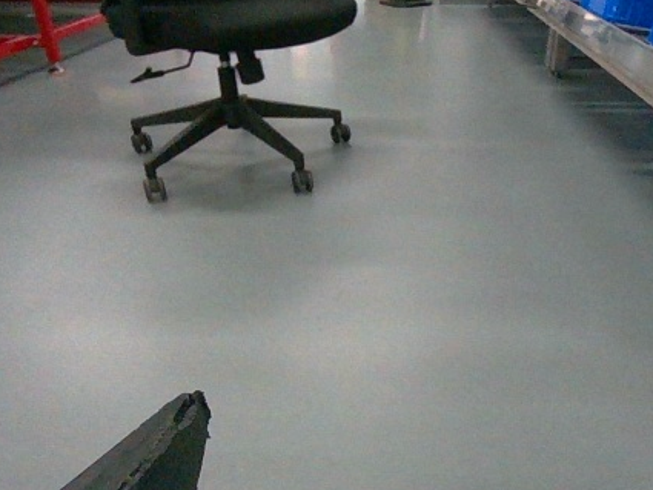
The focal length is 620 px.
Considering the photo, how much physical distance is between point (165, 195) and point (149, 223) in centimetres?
14.4

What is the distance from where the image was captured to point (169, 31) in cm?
145.4

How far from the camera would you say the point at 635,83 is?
134.4 centimetres

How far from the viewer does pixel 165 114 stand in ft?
6.190

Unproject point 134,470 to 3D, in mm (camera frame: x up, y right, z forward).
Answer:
(-30, -25, 83)

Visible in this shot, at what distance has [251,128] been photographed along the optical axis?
1725 mm

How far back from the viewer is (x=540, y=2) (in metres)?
2.199

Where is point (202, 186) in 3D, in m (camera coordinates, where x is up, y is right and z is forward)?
(0.152, -0.322, 1.683)

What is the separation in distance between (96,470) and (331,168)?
1693 mm

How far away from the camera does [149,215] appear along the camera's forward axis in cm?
153.9

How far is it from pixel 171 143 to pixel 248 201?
26.8 centimetres

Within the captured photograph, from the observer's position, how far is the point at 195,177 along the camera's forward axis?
1740mm

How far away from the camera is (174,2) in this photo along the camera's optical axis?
1625 millimetres

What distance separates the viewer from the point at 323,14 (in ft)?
5.050

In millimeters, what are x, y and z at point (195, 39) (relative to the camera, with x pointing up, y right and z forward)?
(450, -282, 1415)
